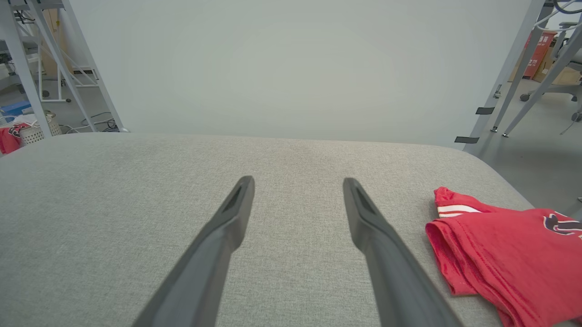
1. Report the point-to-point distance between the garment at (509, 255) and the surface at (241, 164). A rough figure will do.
37 cm
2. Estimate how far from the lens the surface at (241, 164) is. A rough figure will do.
40 cm
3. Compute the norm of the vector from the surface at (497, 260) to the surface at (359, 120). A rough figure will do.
50 cm
